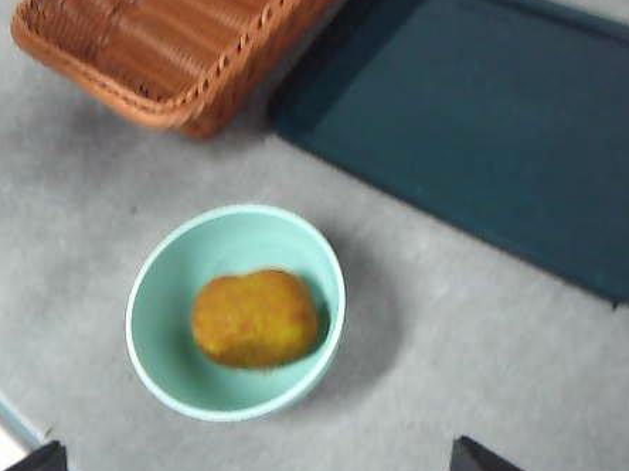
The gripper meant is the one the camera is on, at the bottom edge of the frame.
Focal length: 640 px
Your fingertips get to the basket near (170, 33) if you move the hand 6.7 cm left, 9.0 cm up and 42.5 cm forward.
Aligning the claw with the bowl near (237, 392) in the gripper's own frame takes 1.3 cm left and 10.5 cm down.
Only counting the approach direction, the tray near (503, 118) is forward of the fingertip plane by 29.8 cm.
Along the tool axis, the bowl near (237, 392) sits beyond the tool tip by 21.6 cm.
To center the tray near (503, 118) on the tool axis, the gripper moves 14.7 cm right and 3.8 cm up.
